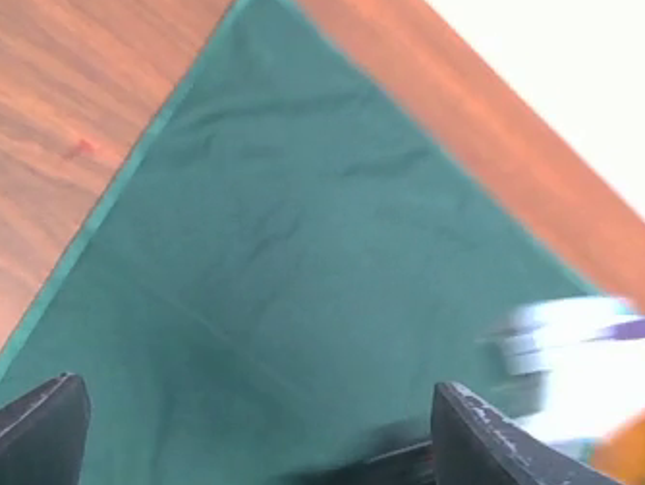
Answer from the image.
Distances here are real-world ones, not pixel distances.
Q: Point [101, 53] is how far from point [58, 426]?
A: Roughly 39.5 centimetres
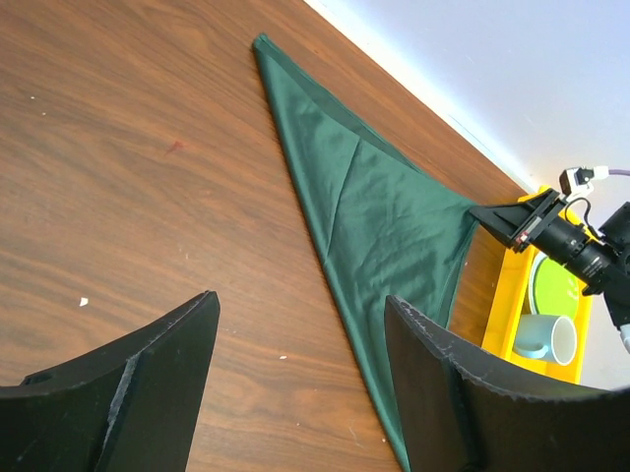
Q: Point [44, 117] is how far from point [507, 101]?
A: Roughly 65.9 centimetres
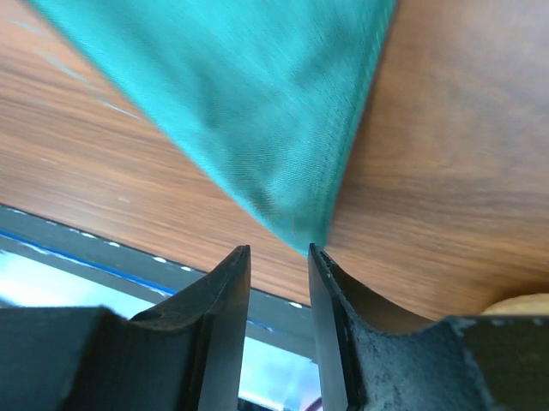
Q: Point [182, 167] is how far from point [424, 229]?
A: Roughly 11.9 centimetres
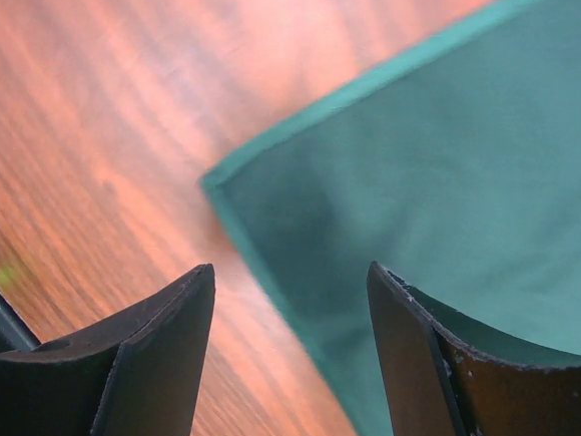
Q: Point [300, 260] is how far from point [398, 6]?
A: Roughly 11.7 centimetres
